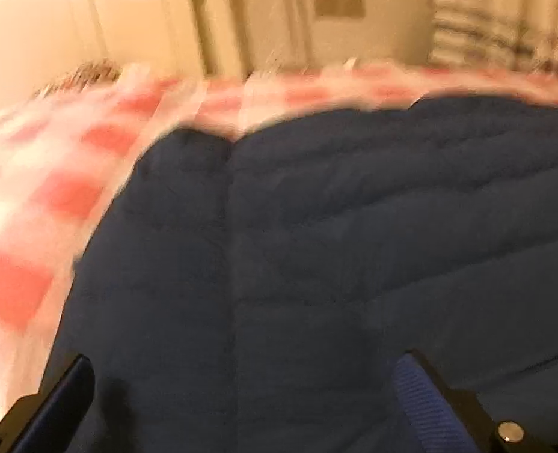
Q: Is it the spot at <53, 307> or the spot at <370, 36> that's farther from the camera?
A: The spot at <370, 36> is farther.
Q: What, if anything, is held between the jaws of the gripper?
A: Nothing appears to be held
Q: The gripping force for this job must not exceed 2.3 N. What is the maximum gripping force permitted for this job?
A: 2.3 N
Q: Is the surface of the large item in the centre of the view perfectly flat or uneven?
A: Its surface is uneven, with soft ridges and creases.
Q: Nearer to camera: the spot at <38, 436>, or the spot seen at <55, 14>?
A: The spot at <38, 436> is nearer.
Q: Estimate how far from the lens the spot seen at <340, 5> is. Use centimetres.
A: Roughly 107.2cm.
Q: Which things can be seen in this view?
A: Dark navy padded fabric, red-and-white patterned fabric, gripper tips, pale background panels, striped item
